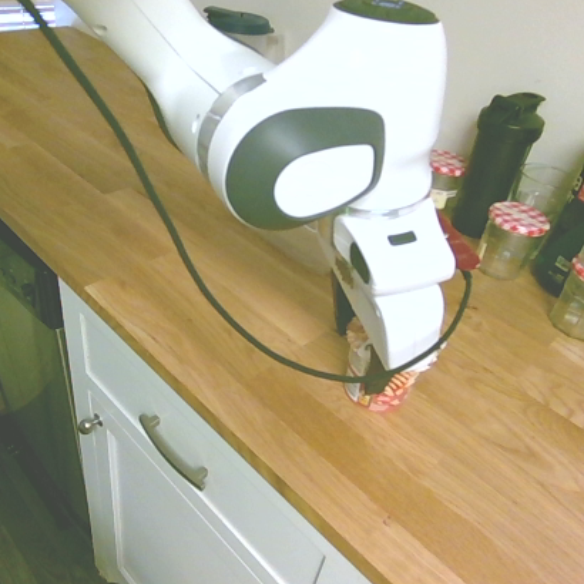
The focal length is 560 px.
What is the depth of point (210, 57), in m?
0.406
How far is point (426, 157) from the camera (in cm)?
40.6
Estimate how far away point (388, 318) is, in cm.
42.0
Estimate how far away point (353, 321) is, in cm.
61.2
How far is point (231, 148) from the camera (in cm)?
35.1
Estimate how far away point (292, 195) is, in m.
0.353
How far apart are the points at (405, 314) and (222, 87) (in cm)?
20.9
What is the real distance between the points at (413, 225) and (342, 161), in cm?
10.5
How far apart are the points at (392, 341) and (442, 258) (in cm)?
7.2
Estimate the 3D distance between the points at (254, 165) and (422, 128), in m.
0.126
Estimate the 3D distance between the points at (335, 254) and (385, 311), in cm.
13.7
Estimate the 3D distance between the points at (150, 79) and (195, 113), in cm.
4.5
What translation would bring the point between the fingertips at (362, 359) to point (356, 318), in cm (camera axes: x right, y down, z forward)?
-0.3, -4.3, 1.6
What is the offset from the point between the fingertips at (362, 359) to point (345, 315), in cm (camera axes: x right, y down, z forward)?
-1.6, -4.6, 1.0
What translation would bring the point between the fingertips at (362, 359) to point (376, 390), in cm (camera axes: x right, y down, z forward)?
0.5, 2.5, -4.3
